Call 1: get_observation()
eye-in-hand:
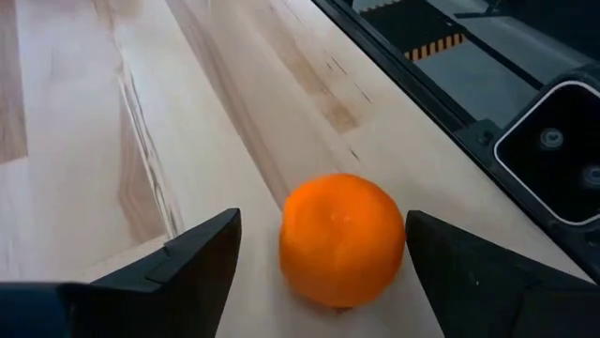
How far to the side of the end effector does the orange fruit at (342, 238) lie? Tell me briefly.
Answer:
Maybe 0.2 centimeters right.
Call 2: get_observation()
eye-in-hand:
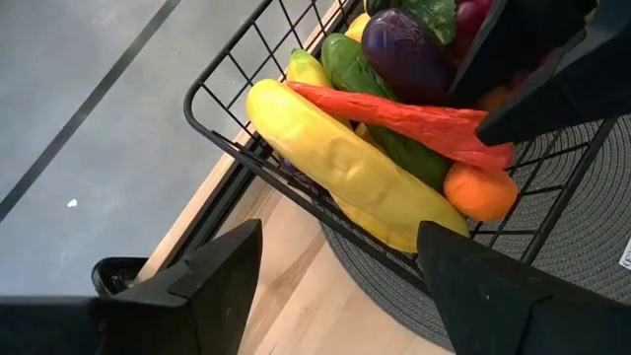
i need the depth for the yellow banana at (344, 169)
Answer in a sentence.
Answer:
I'd say 17.7 centimeters.
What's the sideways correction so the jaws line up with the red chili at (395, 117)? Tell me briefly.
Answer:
About 3.6 centimeters right, I think.
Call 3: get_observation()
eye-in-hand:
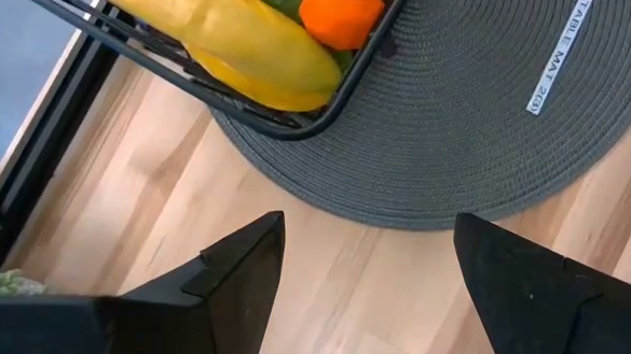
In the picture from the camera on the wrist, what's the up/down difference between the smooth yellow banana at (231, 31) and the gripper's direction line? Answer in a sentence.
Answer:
Nudge it 6.0 centimeters up.
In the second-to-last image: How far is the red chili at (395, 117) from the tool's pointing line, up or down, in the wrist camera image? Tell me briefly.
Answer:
Target offset 2.6 centimeters up.
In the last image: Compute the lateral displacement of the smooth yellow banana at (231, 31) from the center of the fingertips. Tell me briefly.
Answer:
Best guess: 6.2 centimeters left.
